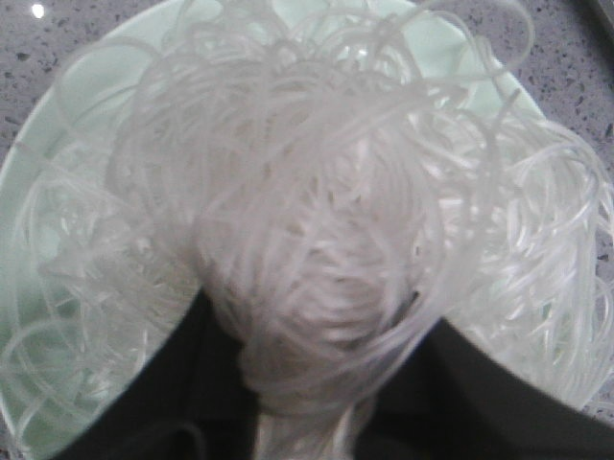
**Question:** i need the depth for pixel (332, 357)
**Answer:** roughly 8.7 cm

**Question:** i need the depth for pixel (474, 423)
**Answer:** roughly 6.6 cm

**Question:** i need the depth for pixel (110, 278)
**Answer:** roughly 12.7 cm

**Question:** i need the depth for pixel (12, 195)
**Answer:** roughly 12.9 cm

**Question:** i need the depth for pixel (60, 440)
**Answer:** roughly 12.9 cm

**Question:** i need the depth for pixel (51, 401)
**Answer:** roughly 13.0 cm

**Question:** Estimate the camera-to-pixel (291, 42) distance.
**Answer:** roughly 14.0 cm

